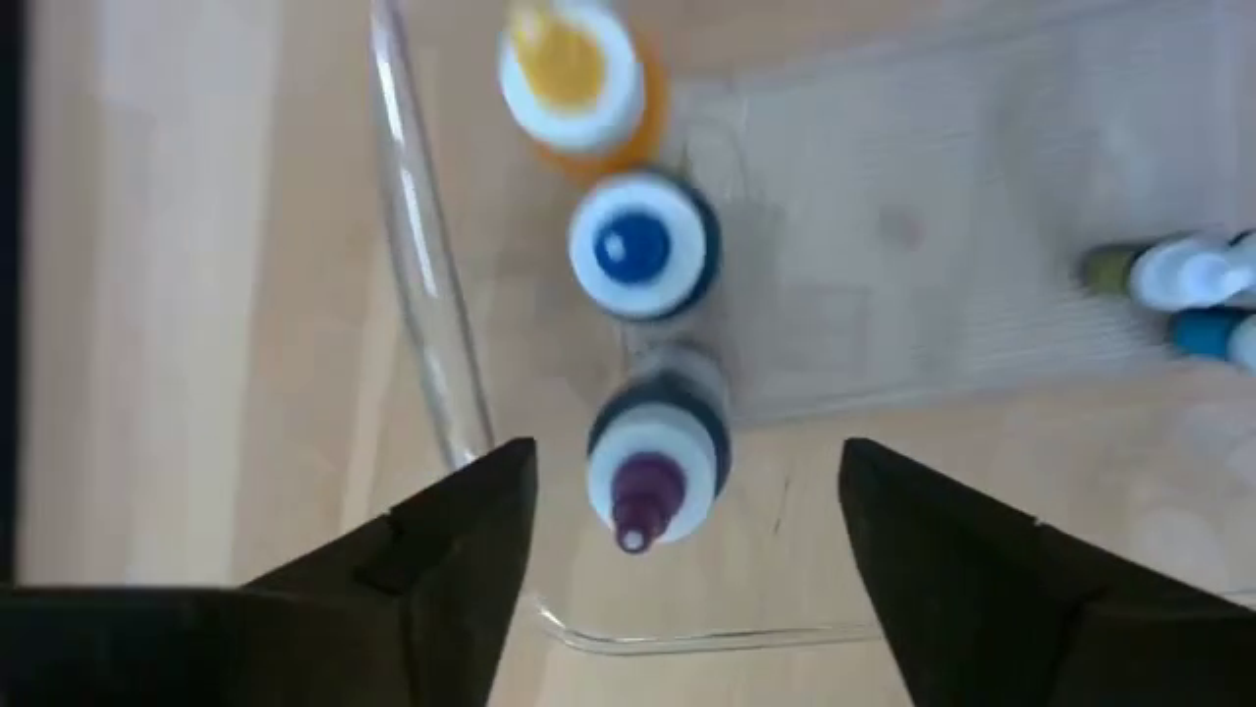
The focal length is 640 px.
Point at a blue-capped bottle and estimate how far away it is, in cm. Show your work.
Position in the image: (642, 238)
Opposite edges: (645, 171), (645, 321)
Span in pixels = 321 − 171 = 150 px
True span ≈ 3.0 cm
Distance from the camera = focal length × true span / span in pixels = 640 × 3.0 / 150 = 12.8 cm
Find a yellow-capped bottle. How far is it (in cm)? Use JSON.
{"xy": [581, 79], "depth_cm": 11.5}
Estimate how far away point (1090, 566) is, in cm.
6.3
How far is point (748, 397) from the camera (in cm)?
22.5
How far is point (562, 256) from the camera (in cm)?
22.5
